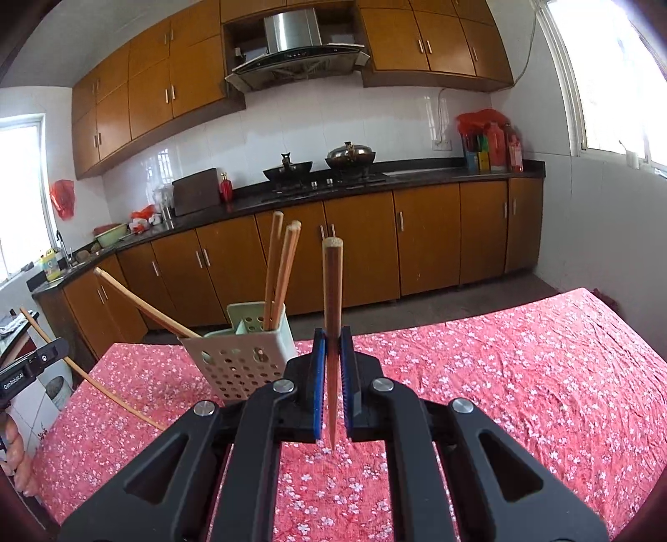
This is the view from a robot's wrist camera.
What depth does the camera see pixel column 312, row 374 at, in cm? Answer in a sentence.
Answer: Pixel column 312, row 374 is at a depth of 8.6 centimetres.
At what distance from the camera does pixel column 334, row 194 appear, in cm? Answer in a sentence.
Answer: From the viewpoint of this photo, pixel column 334, row 194 is 132.6 centimetres away.
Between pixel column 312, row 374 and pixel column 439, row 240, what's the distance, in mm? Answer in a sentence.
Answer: The distance from pixel column 312, row 374 to pixel column 439, row 240 is 1526 millimetres.
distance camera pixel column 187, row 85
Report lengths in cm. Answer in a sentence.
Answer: Seen from the camera, pixel column 187, row 85 lies at a depth of 115.4 centimetres.
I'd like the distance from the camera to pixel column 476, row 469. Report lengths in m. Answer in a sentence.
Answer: From the viewpoint of this photo, pixel column 476, row 469 is 0.040 metres away.
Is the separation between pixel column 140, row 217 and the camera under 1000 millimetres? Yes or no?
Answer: no
